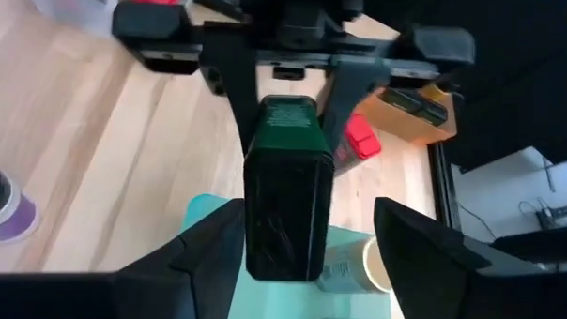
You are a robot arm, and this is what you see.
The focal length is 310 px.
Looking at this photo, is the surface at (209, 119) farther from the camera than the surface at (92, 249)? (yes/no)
yes
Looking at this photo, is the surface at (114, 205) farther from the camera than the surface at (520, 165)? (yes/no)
no
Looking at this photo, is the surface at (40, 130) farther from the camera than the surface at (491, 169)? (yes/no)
no
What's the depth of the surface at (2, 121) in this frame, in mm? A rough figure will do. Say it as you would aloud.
three hundred twenty-four millimetres
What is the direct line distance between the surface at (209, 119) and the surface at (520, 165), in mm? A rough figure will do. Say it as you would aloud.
two thousand six hundred seventy-eight millimetres
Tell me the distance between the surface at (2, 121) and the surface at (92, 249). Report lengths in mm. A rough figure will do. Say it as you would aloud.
one hundred seventy-two millimetres
